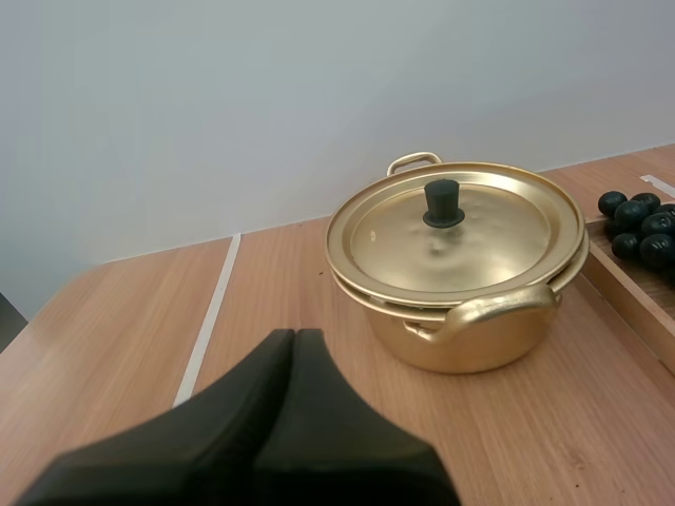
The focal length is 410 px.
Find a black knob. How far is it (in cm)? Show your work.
Location: (443, 203)
Edges: (444, 178), (444, 228)
Size in pixels = 228 - 178 = 50 px
Actual size ≈ 3.3 cm
Depth = focal length · actual size / size in pixels = 410 · 3.3 / 50 = 27.1 cm
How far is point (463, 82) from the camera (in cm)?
42.3
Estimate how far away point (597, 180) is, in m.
0.434
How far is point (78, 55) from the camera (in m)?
0.390
